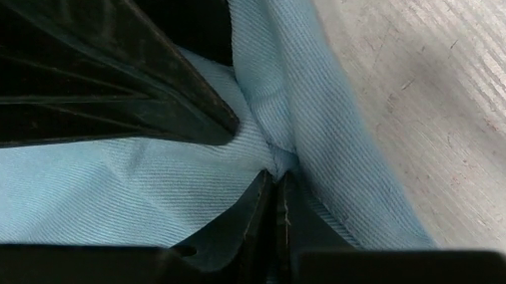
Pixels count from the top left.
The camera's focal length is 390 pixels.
<question>my fingertips and the trousers at [103, 182]: how far apart, in metres? Reply in plain English.</question>
<answer>It's 0.081 m.</answer>
